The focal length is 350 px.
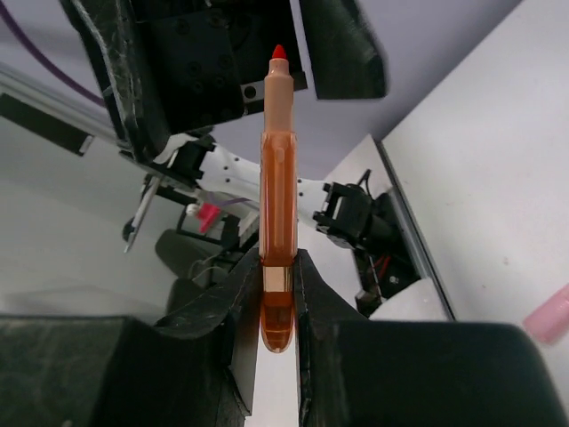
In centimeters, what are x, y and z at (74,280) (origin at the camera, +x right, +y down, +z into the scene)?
(-152.8, 48.8, 242.1)

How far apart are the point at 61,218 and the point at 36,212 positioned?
15.8 centimetres

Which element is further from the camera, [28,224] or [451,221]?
[28,224]

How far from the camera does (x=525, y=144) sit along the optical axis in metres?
0.460

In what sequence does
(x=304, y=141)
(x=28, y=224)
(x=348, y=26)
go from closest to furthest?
(x=348, y=26) < (x=304, y=141) < (x=28, y=224)

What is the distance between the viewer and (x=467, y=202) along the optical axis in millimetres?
500

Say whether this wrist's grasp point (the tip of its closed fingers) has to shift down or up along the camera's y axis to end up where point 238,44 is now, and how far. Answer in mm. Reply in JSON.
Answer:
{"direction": "up", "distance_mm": 102}

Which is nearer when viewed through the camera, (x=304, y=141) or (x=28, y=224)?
(x=304, y=141)

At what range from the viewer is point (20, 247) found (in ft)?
7.563

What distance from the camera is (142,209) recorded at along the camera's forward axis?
2.817 feet

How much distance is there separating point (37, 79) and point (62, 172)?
2094 millimetres

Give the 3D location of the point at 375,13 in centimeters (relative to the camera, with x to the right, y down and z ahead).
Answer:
(15.3, -36.1, 63.4)

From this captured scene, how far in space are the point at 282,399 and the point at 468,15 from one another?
0.796 metres

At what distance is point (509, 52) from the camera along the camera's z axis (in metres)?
0.555

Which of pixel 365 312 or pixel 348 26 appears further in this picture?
pixel 365 312

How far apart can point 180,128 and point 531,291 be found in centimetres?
39.9

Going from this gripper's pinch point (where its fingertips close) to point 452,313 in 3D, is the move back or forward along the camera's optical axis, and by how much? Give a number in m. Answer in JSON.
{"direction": "forward", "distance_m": 0.294}

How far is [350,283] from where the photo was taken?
2.090 feet

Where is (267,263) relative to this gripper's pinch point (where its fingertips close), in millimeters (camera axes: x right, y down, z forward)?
(-3, 0, -24)

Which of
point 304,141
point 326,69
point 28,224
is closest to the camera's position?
point 326,69

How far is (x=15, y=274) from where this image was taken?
2281mm

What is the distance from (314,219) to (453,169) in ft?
0.782

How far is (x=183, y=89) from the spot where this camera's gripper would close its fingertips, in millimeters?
90

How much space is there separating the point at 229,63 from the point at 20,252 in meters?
2.805

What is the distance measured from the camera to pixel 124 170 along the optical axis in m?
2.556

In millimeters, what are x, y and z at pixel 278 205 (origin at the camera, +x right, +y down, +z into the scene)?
(-5, -2, 123)

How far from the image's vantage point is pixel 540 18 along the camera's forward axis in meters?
0.531
